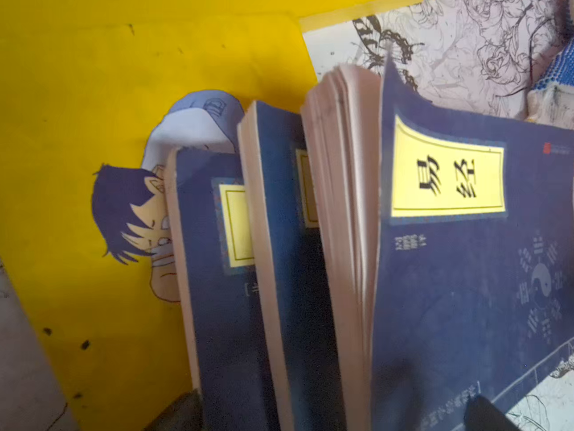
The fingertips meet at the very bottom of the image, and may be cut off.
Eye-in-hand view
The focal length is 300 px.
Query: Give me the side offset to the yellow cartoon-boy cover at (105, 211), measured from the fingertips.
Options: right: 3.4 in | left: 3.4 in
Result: left: 3.4 in
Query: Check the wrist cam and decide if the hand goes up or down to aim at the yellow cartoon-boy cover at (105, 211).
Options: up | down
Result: up
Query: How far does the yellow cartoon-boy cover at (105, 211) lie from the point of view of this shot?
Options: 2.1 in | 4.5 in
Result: 4.5 in
